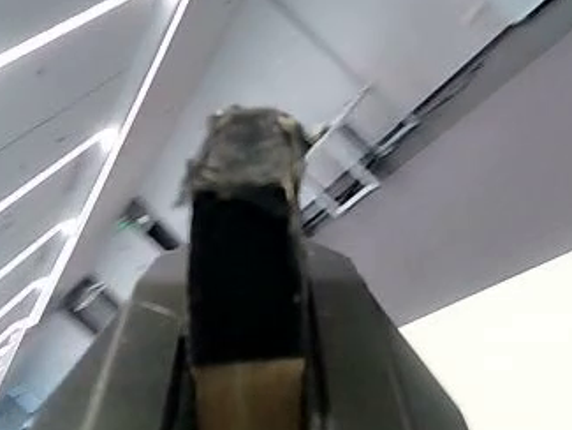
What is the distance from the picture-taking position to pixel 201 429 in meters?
0.069

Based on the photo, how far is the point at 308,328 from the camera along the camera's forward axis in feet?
0.231

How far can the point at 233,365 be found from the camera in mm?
67

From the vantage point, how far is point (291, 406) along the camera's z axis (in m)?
0.069

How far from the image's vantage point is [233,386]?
0.223 feet

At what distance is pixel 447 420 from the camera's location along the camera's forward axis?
6.2cm

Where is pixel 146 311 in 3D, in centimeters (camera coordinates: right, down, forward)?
(-1.9, 1.3, 7.1)

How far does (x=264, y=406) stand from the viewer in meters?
0.069

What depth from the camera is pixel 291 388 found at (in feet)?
0.224

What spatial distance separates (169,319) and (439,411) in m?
0.035

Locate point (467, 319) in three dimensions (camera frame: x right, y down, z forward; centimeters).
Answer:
(15.4, 8.9, 46.4)

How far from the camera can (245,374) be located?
0.068 m

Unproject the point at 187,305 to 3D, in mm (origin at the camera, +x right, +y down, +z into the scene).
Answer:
(-13, 12, 71)
